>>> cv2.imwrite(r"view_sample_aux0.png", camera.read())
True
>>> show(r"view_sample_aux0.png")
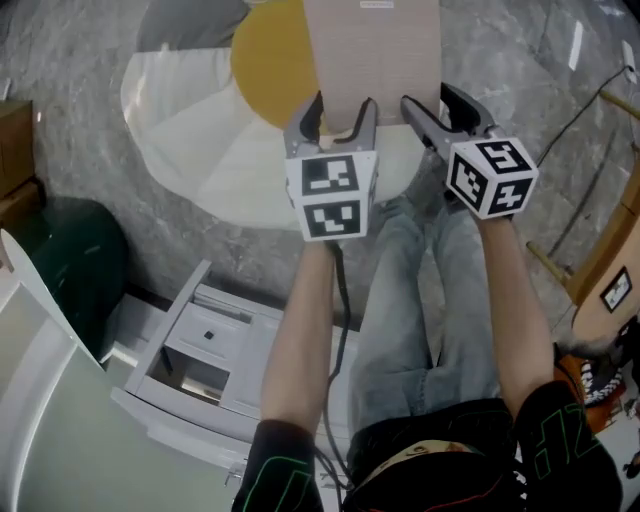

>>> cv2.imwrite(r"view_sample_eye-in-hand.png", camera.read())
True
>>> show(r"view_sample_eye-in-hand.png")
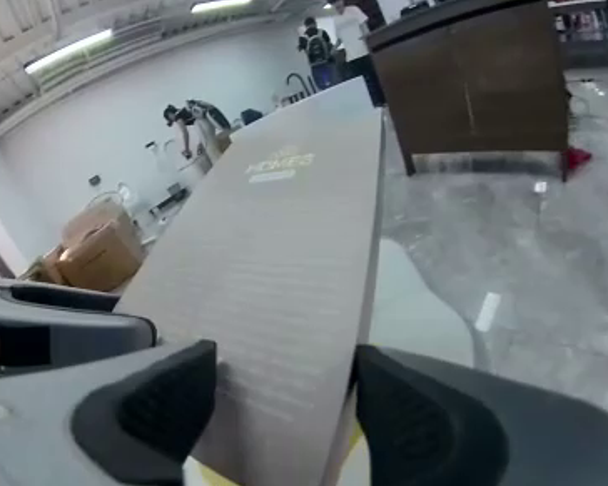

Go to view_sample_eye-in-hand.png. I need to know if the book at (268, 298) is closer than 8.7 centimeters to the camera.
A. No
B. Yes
A
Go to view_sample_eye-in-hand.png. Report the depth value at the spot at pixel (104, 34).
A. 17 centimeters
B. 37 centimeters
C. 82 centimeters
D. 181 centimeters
D
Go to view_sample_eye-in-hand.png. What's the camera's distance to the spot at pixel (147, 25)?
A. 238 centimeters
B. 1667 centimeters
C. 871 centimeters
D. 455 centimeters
A
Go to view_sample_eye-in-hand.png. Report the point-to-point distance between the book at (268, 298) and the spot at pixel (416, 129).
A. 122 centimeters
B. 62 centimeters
A
